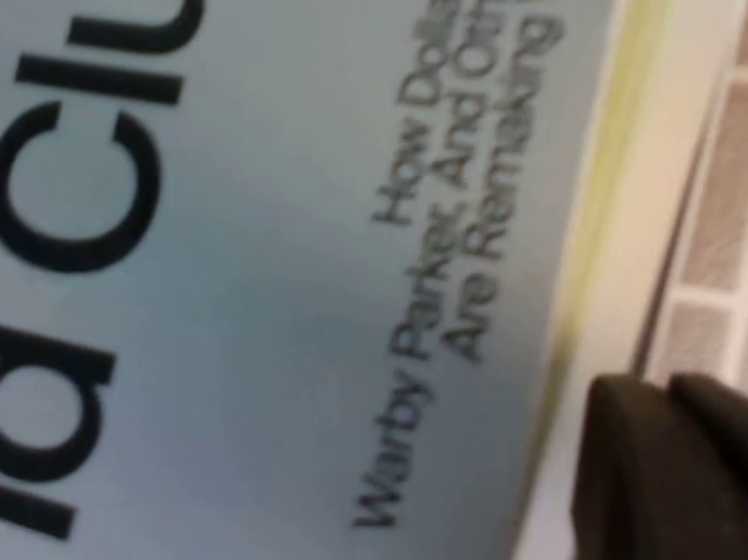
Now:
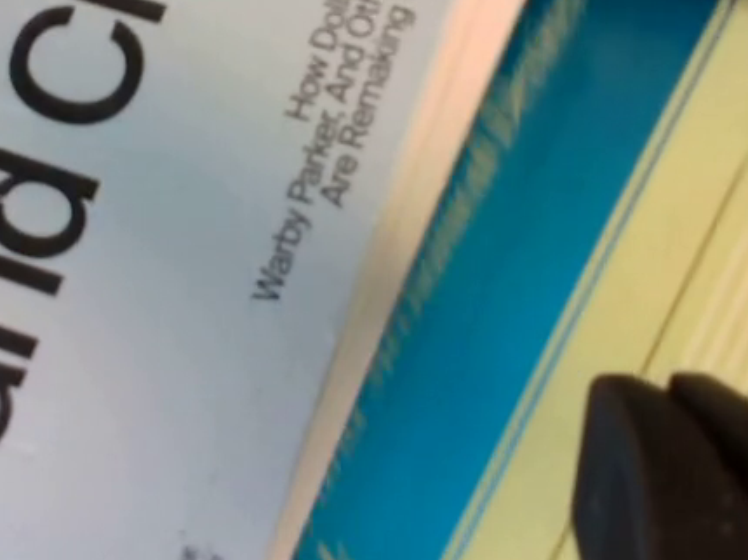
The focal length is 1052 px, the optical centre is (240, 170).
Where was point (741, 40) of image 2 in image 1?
out of view
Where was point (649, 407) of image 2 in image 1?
on the gripper
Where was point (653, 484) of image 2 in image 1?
on the gripper
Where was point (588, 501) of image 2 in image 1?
on the gripper
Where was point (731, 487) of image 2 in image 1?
on the gripper
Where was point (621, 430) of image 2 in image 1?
on the gripper
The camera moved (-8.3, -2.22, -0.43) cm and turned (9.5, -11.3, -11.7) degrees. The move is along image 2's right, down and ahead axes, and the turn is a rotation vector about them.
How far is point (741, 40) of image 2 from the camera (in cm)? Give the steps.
In image 1: out of view, so can't triangulate
Estimated depth ≈ 18.8 cm
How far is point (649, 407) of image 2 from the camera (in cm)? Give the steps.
In image 1: it moves with the camera, so can't triangulate
Estimated depth ≈ 10.5 cm
